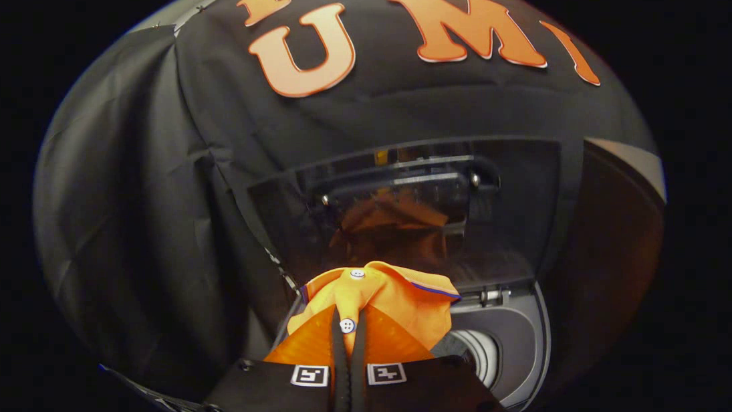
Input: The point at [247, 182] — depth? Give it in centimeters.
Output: about 66.4 cm
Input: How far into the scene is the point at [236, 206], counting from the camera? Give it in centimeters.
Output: about 66.2 cm
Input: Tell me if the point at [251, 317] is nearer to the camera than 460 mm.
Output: no
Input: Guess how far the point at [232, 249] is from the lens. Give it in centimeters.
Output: about 65.5 cm
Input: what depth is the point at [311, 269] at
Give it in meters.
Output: about 0.296 m
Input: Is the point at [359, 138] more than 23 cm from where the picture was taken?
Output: yes
